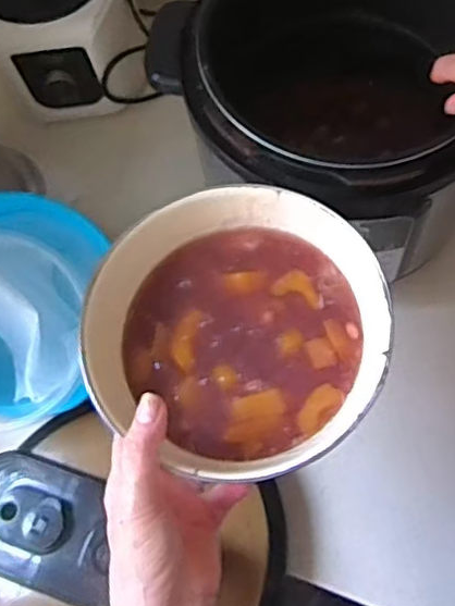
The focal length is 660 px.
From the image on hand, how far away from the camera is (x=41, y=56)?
2.453ft

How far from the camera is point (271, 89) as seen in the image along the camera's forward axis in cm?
63.6

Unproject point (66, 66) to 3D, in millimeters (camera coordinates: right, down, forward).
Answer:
(-182, -278, 762)

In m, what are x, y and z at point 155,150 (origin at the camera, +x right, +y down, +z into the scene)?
(-0.088, -0.197, 0.831)

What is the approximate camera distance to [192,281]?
1.643 ft

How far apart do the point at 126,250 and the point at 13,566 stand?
0.317m

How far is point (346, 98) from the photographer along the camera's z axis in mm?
666

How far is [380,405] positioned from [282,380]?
23.7cm

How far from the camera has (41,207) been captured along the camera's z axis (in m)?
0.685

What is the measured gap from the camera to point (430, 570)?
2.104ft

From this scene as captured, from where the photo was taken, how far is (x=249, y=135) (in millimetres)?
505

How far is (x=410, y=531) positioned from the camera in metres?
0.652

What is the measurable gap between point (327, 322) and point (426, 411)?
0.831ft

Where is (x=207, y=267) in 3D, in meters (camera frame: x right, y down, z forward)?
(-0.013, -0.031, 0.503)

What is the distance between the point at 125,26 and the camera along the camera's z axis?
0.761 metres
